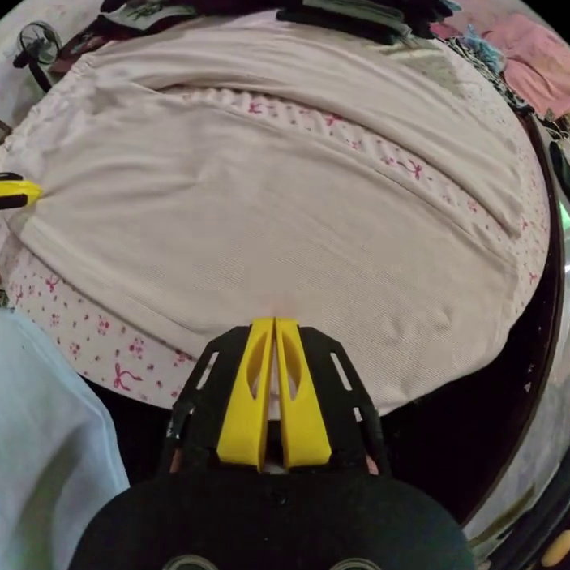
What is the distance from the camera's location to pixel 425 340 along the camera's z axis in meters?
0.17

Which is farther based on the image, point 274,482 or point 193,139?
point 193,139

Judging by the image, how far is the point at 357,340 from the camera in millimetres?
171

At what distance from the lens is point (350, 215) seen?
0.19 metres

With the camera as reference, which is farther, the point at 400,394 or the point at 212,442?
the point at 400,394

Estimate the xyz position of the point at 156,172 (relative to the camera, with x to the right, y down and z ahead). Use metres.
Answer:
(-0.124, -0.117, 0.191)

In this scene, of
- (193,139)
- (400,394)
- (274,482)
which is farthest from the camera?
(193,139)

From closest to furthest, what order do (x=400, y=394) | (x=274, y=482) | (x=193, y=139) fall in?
(x=274, y=482) → (x=400, y=394) → (x=193, y=139)

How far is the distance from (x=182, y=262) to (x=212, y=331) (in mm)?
62

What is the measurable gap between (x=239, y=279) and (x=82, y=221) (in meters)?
0.19

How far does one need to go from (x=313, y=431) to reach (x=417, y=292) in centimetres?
16.5

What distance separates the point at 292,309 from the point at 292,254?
4.4 cm

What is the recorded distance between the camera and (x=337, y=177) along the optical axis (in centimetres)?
19.9

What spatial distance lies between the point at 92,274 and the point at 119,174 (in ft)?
0.36

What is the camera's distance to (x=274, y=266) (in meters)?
0.18

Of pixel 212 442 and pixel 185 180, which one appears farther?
pixel 185 180

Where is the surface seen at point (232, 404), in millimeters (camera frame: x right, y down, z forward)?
(-17, 39, 66)

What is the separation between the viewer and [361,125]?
0.22m

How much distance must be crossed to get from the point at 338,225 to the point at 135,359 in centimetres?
20.8

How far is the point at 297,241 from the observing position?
18.4cm

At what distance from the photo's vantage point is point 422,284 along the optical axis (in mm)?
180

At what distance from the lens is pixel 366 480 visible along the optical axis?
0.132 ft

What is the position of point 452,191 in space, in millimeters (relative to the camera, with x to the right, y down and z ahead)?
(189, -112, 208)
